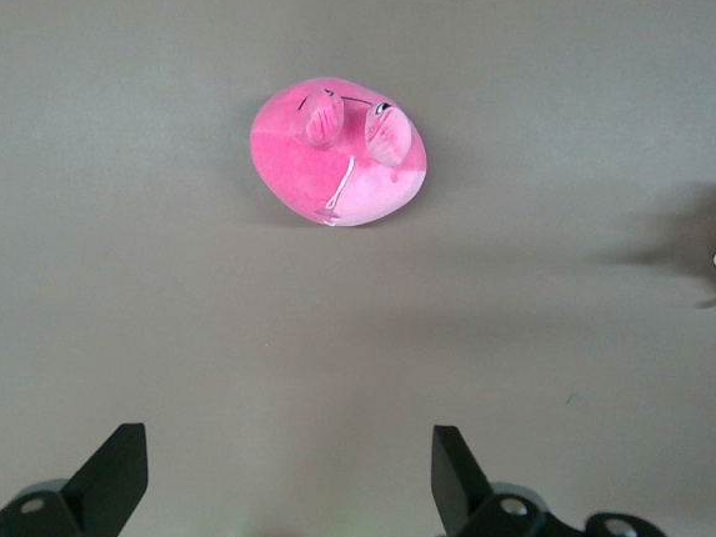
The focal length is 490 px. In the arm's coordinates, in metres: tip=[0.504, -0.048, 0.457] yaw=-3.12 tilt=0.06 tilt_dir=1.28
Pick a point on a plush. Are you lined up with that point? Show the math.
Plush: at (336, 150)
Where the gripper would land: (318, 268)
Gap right in the image: about 0.023 m
Gap up in the image: about 0.132 m
Image right, in the arm's axes = (cos(yaw), sin(yaw)) = (cos(-3.12), sin(-3.12)) = (-1.000, -0.022)
Image up, in the arm's axes = (-sin(yaw), cos(yaw)) = (0.022, -1.000)
Move = gap right * image right + gap up * image up = 0.023 * (-1.000, -0.022) + 0.132 * (0.022, -1.000) = (-0.020, -0.133) m
New position = tip + move = (0.504, -0.048) + (-0.020, -0.133) = (0.484, -0.181) m
Distance to move = sqrt((-0.020)^2 + (-0.133)^2) = 0.134 m
Lined up (within 0.02 m)? 0.134 >= 0.02, so no
